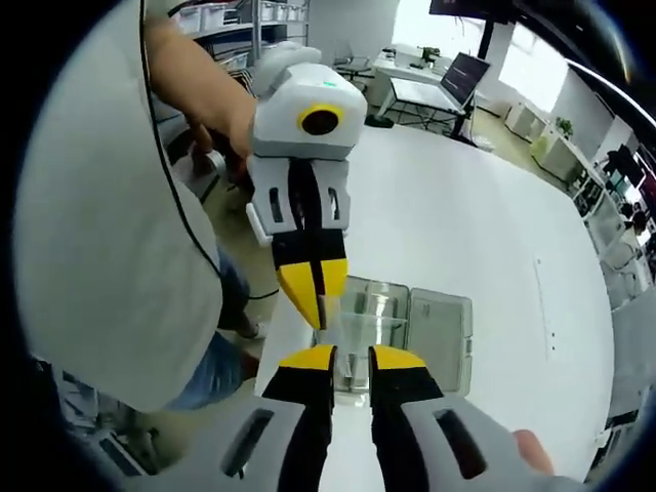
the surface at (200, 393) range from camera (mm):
247
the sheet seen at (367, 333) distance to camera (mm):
308
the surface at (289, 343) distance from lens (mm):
292
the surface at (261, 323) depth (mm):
971
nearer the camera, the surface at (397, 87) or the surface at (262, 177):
surface at (262, 177)
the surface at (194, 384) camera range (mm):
232
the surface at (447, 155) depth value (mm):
593
